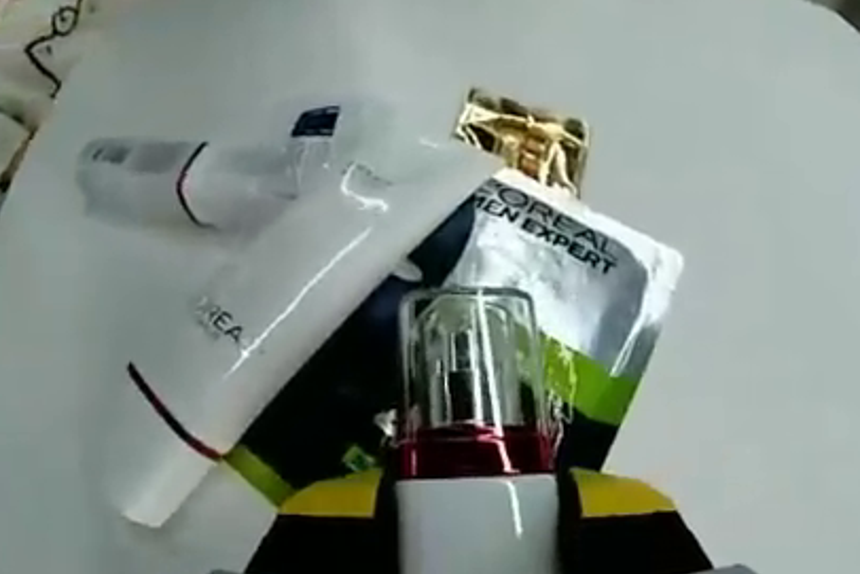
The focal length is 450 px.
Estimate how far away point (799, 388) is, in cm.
15.5
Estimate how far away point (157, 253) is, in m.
0.159
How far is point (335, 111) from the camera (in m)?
0.205
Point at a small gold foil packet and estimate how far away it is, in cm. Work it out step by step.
Location: (539, 142)
Edge pixels: (457, 119), (585, 159)
Size in the image = sqrt((585 - 457)**2 + (159 - 119)**2) = 134 px
Actual size ~ 6.5 cm
Distance = focal length * actual size / size in the image = 450 * 6.5 / 134 = 21.8 cm
